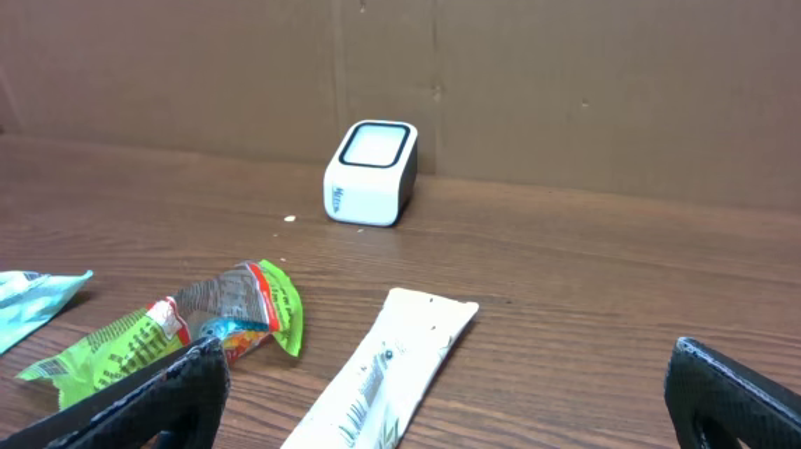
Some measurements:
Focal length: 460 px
**Packing a shelf left to right in the order shown in the photo, does the teal packet at (35, 294) go in before or after the green packet at (241, 307)?**
before

**A tight bounding box around the green packet at (241, 307) must grow to also include the teal packet at (35, 294). Which side edge has to be pushed outward, the right or left one?**
left

